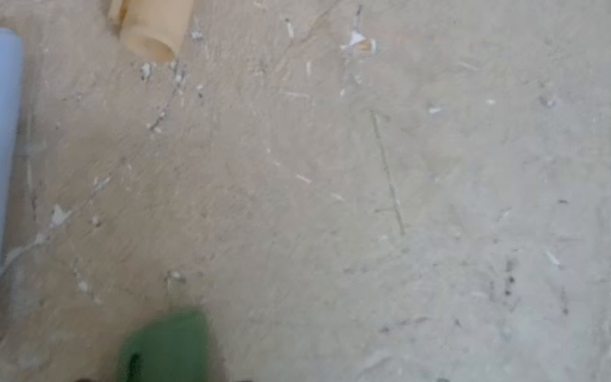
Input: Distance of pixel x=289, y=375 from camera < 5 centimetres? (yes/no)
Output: no
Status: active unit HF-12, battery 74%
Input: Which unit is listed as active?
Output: The active unit is HF-12.
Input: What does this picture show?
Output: It shows a worn, dirty tan-grey floor scattered with small pale scraps, with parts of a few coloured objects at the edges.
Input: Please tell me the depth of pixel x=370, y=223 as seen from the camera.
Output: about 12.0 centimetres
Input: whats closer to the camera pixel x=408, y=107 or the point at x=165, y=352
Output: the point at x=165, y=352
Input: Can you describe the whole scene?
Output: The view looks down at a scuffed, beige-grey surface with cracks, dark marks and bits of pale debris. A tan tube-like object is at the top left, a pale blue-grey object is at the left edge, and a green object is at the bottom left. The image is rather blurry and most of the surface is otherwise clear.
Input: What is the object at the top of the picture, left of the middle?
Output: It is a tan, tube-like object with a round open end.
